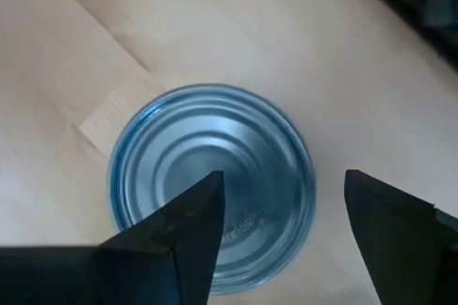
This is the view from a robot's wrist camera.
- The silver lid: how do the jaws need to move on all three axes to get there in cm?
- The move is 2.7 centimetres left, 2.1 centimetres up and 0.4 centimetres forward.
